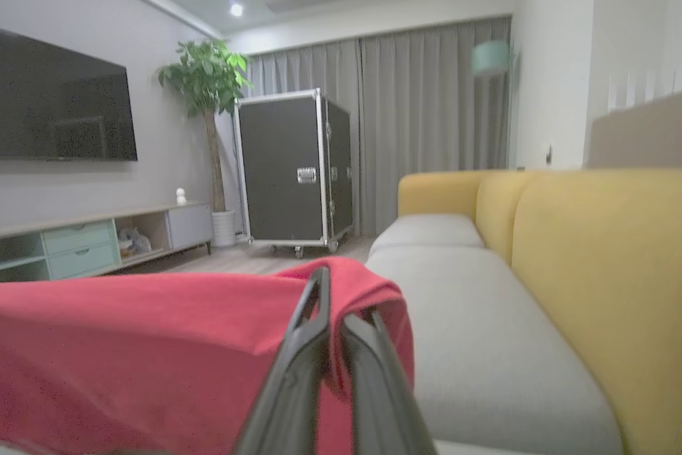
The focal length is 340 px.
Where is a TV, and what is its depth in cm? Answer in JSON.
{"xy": [25, 92], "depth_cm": 186.5}
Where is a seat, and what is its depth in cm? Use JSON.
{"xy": [484, 347], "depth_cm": 64.0}
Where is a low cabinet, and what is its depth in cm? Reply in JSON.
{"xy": [63, 247], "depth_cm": 186.6}
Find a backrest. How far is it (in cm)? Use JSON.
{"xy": [642, 285], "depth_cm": 49.9}
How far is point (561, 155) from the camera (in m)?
1.743
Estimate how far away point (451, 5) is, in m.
3.065
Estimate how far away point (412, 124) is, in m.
3.392
